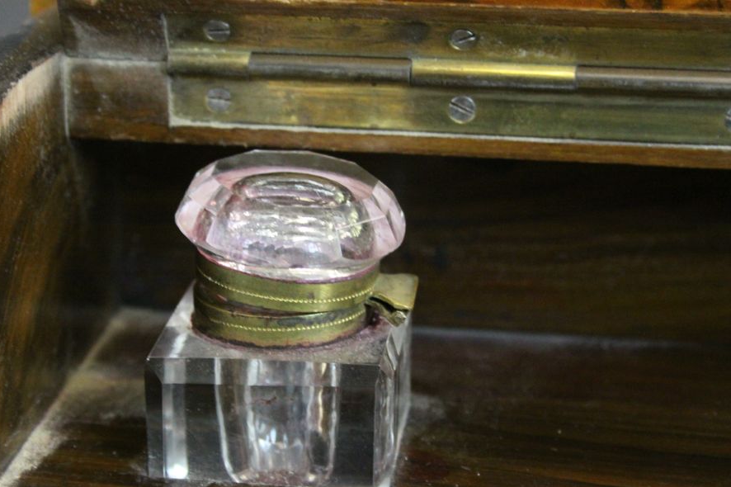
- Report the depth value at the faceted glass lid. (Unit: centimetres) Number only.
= 31.0
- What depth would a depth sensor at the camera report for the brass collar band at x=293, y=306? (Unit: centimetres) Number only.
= 31.1
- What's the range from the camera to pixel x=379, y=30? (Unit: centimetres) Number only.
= 32.9
